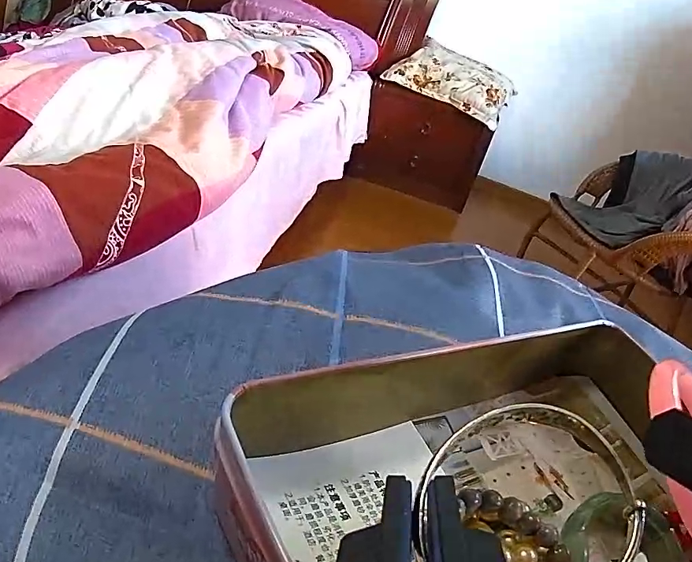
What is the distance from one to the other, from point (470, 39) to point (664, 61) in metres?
0.971

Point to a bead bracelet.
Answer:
(519, 531)

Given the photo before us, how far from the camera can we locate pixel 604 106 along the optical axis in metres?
2.048

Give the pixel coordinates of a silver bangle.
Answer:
(527, 414)

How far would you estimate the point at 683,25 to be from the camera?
68.02 inches

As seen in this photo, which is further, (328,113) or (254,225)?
(328,113)

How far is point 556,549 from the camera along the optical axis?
0.130 meters

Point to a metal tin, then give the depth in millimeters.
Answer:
(329, 390), 151 millimeters

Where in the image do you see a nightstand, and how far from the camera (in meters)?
[431, 130], 1.944 meters

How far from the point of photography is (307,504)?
0.486ft

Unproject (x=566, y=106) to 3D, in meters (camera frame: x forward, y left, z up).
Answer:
(2.098, -1.030, 0.900)

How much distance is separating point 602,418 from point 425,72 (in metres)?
1.927

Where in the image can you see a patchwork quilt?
(13,154)

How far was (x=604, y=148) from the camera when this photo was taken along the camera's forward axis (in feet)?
7.034

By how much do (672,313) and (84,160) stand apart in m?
1.372

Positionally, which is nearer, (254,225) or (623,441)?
(623,441)

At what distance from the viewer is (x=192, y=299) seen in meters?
0.217

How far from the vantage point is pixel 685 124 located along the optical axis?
1960mm

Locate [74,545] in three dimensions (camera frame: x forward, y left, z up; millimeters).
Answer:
(112, 85, -73)

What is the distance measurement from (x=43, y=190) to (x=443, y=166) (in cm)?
181.8

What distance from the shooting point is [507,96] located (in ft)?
6.466

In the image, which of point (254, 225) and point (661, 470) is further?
point (254, 225)

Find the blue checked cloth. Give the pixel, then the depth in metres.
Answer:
(53, 493), 0.123 metres
